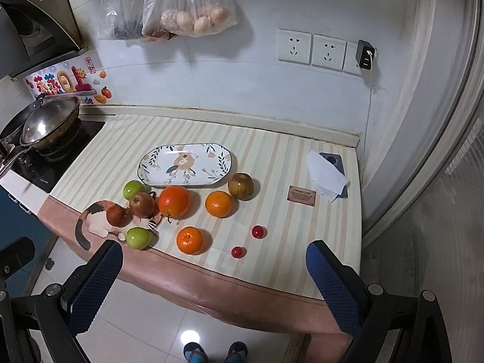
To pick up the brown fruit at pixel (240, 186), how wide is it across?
6.4cm.

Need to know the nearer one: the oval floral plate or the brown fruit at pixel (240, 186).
The brown fruit.

